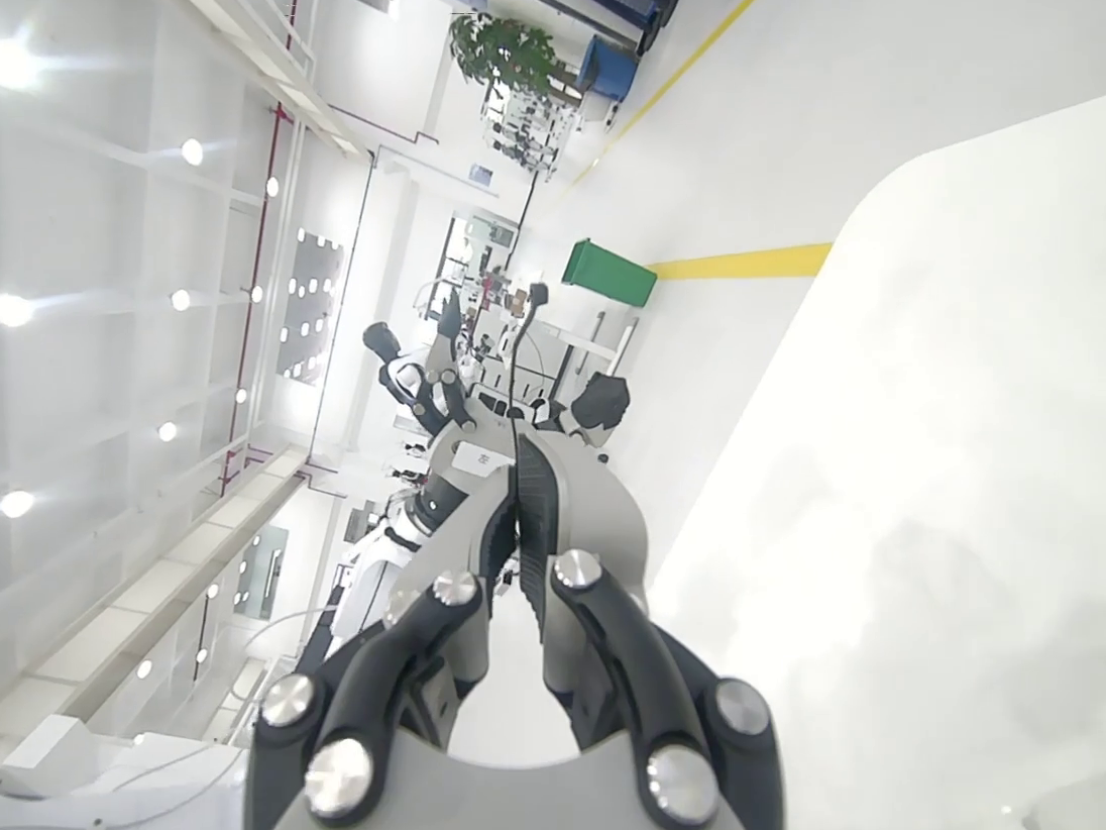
**does moving the small green plant to the green bin at <594, 268> mean bringing it closer to the camera or farther from the camera?
A) farther
B) closer**
B

**If the small green plant were slid to the green bin at <594, 268>, which way would it move in the image, down or up?
A) up
B) down**
B

